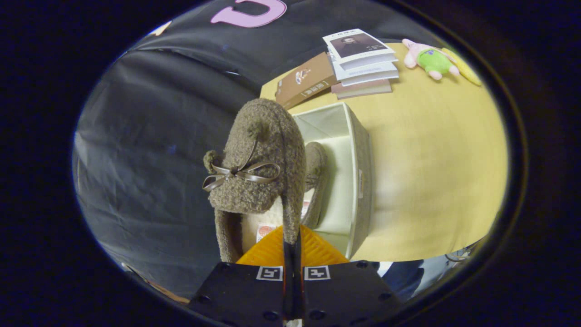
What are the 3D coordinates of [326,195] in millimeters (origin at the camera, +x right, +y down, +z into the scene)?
(81, 75, 367)

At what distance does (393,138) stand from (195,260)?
0.999m

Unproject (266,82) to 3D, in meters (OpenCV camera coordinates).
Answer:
(-0.183, -0.660, 0.819)

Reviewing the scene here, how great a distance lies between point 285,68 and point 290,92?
446 mm

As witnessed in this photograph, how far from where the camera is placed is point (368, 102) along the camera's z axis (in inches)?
13.33

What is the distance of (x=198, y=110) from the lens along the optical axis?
1.960 feet

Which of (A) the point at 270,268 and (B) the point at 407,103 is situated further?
(B) the point at 407,103

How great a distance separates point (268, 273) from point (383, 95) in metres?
0.466

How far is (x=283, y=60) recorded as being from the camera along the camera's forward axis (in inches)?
25.26

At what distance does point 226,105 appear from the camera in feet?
2.367

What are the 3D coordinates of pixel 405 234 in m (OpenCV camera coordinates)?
(0.242, 0.162, 0.226)

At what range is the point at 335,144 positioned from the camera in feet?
1.228

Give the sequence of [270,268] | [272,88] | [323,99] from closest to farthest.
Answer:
[270,268], [323,99], [272,88]

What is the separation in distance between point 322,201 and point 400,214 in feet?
0.656

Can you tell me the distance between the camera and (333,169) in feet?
1.202

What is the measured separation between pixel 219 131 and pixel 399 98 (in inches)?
31.41

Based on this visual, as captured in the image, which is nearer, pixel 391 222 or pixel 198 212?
pixel 391 222

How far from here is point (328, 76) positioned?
13.33 inches

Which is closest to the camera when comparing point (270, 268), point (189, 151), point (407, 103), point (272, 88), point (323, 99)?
point (270, 268)

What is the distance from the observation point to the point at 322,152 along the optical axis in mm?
345

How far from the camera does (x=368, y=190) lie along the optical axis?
25.2 cm

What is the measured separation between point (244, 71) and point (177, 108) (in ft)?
1.620

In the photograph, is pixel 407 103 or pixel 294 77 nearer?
pixel 407 103
